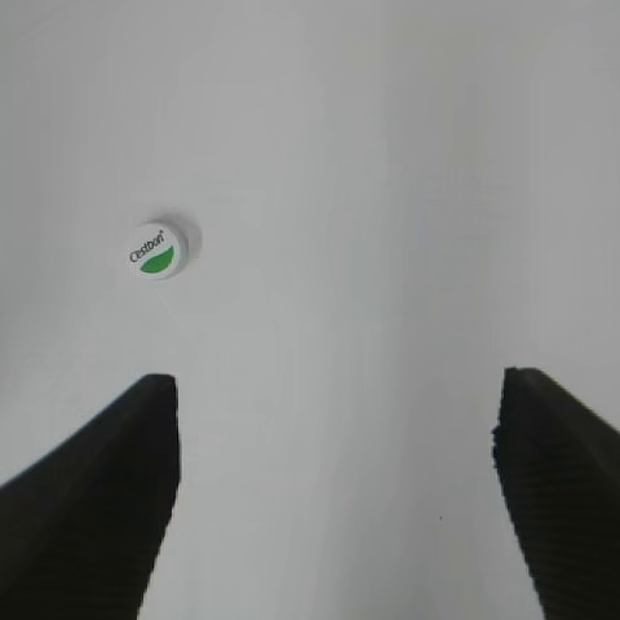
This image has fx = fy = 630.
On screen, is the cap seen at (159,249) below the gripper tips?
No.

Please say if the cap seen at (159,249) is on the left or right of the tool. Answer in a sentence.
The side of the gripper that the cap seen at (159,249) is on is the left.

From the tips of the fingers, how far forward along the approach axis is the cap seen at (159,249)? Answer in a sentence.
Measured along the approach axis, the fingertips are short of the cap seen at (159,249) by 0.217 metres.

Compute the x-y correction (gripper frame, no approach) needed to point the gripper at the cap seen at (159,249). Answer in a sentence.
The alignment correction needed for the cap seen at (159,249) in gripper coordinates is 0.092 metres left and 0.048 metres down.

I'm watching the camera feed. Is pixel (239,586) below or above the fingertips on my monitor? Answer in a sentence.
Pixel (239,586) appears below the fingertips in the picture.

